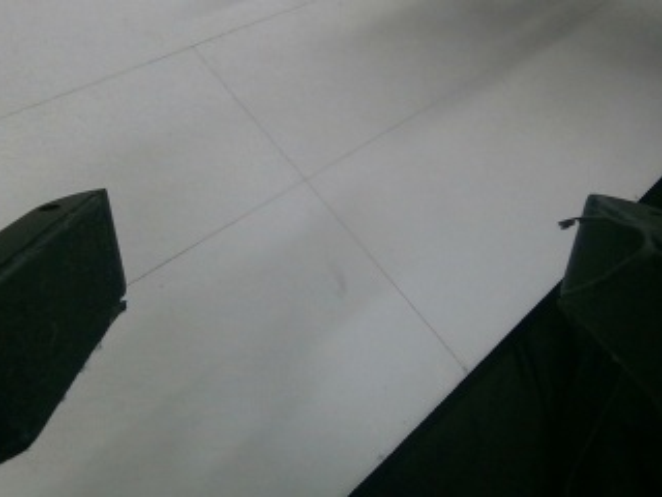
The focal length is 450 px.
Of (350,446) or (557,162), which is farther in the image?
(557,162)

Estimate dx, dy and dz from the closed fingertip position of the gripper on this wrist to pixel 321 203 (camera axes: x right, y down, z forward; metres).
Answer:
(-0.005, -0.015, 0.094)

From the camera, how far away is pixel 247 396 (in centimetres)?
16.0

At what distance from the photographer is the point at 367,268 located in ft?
0.637

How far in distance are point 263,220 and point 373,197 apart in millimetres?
53

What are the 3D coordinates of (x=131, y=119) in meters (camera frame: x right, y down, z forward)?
(-0.089, -0.058, 0.196)

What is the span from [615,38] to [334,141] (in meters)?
0.234

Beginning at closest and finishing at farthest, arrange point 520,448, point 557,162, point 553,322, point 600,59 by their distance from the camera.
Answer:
point 520,448 → point 553,322 → point 557,162 → point 600,59

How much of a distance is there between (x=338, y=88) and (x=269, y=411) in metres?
0.162

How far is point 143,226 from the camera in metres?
0.177

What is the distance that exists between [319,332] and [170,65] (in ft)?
0.483

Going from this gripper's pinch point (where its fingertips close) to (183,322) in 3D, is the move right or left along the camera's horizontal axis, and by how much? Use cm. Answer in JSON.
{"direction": "left", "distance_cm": 5.6}

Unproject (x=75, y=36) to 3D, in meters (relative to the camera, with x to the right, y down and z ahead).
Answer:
(-0.122, -0.101, 0.208)

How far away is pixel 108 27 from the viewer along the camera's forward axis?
21.5cm

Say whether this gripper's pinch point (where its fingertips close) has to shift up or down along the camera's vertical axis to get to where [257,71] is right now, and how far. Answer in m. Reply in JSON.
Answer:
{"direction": "up", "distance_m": 0.085}

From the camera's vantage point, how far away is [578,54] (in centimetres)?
29.6

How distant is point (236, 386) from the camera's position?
0.527 feet

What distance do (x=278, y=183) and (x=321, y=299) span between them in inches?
2.23

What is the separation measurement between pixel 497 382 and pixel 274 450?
96mm

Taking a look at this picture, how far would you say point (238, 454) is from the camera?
0.152m

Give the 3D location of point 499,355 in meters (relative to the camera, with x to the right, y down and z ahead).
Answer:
(0.072, 0.045, 0.194)

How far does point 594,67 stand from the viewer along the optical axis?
294 millimetres

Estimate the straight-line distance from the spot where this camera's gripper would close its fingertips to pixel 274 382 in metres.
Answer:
0.081

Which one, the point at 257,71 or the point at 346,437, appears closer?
the point at 346,437

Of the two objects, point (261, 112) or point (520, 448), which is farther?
point (261, 112)

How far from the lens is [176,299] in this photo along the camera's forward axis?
0.168 m

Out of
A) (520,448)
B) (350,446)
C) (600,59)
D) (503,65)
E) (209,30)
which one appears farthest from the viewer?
(600,59)
